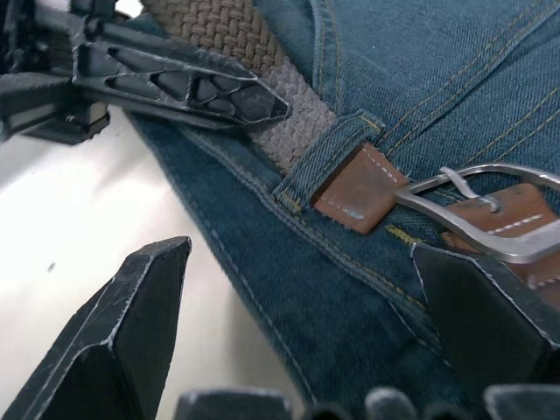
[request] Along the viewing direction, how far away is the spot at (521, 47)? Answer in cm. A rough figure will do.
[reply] 14 cm
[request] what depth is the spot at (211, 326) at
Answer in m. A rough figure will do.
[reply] 0.13 m
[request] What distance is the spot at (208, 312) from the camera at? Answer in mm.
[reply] 132 mm
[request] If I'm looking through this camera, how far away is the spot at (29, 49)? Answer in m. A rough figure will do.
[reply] 0.11 m
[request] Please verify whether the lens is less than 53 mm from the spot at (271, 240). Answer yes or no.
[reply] No
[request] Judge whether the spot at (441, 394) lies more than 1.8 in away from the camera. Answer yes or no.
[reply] Yes
